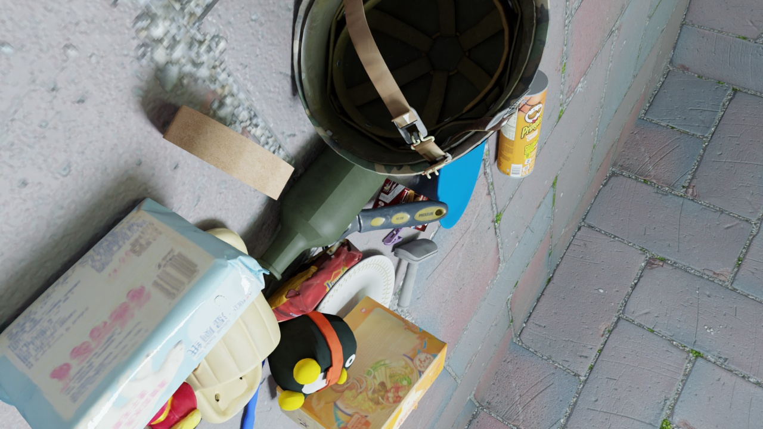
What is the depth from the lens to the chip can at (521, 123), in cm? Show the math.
Edge pixels: (537, 70), (519, 178)
Actual size across the line of sight ≈ 20.5 cm
Apparent size = sqrt((537 - 519)^2 + (178 - 70)^2) = 109 px
Focal length ≈ 550 px
Depth = focal length * actual size / apparent size = 550 * 20.5 / 109 = 103.4 cm
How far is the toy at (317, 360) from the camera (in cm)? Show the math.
Edge pixels: (299, 315), (299, 407)
Actual size across the line of sight ≈ 11.1 cm
Apparent size = 407 - 315 = 92 px
Depth = focal length * actual size / apparent size = 550 * 11.1 / 92 = 66.4 cm
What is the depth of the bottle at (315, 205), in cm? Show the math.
Edge pixels: (356, 165), (270, 274)
Actual size across the line of sight ≈ 14.5 cm
Apparent size = sqrt((356 - 270)^2 + (274 - 165)^2) = 139 px
Depth = focal length * actual size / apparent size = 550 * 14.5 / 139 = 57.4 cm
